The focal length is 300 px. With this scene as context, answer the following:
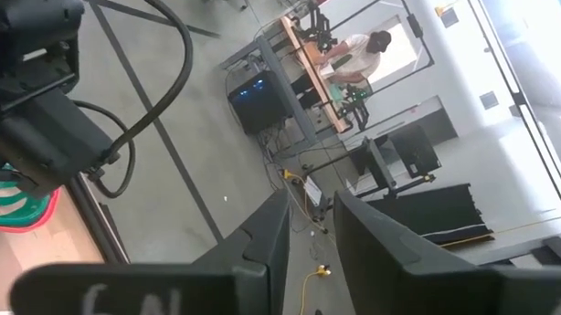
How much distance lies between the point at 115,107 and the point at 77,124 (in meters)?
1.792

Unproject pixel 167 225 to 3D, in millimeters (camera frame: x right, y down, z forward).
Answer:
(-669, 405, 1734)

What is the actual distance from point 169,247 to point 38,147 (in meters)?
1.643

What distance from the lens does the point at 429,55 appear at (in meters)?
3.422

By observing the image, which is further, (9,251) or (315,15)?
(315,15)

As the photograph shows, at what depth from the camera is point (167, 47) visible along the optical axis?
8.274ft

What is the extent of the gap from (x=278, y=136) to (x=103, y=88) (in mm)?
1955

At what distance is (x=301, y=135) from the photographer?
3361 mm

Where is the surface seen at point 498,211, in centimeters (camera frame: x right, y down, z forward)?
(280.9, 69.5, 380.0)

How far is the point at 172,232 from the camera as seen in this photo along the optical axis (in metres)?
1.748

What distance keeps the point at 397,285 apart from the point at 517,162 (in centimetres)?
455.7

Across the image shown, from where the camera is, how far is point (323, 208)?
12.204 ft

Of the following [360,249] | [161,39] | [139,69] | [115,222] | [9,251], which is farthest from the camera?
[161,39]

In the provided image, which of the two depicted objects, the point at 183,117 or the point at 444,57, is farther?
the point at 444,57

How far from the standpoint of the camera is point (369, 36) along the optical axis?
11.147ft

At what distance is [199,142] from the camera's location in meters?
2.352

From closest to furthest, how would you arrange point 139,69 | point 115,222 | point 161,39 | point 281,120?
point 115,222 → point 139,69 → point 161,39 → point 281,120

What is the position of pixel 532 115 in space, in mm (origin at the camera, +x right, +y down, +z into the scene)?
(2891, -483, 3386)

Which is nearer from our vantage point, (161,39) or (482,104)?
(161,39)

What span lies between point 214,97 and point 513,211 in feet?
12.899

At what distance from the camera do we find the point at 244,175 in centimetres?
273.9

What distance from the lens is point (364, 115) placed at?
3.366 metres

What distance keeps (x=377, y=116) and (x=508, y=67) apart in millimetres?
1502
